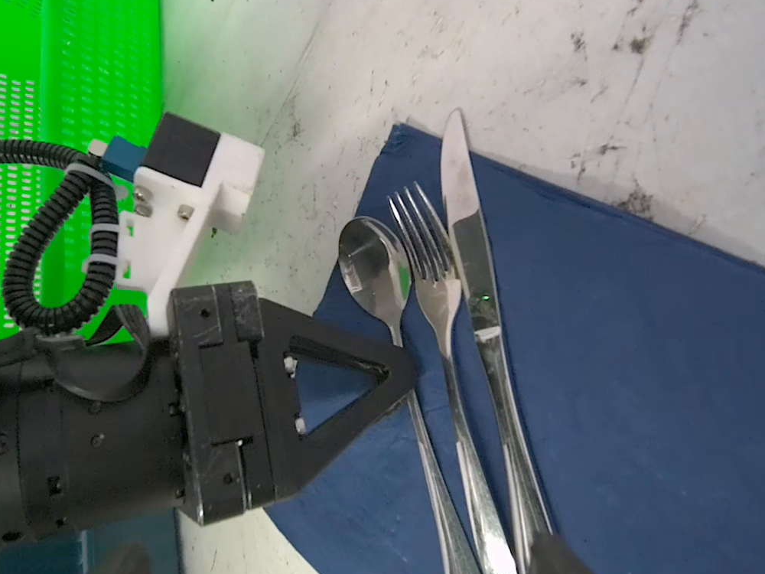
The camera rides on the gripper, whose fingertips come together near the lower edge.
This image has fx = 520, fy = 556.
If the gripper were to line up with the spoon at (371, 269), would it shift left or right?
right
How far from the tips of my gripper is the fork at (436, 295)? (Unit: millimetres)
145 millimetres
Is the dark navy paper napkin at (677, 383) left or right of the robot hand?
right
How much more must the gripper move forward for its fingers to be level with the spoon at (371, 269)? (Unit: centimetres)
15.1 centimetres
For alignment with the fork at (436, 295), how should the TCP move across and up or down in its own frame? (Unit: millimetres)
right by 49 millimetres; down by 23 millimetres
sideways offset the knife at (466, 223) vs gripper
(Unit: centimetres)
right by 6.0 centimetres
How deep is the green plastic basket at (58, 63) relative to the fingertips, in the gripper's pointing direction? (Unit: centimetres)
27.0 centimetres
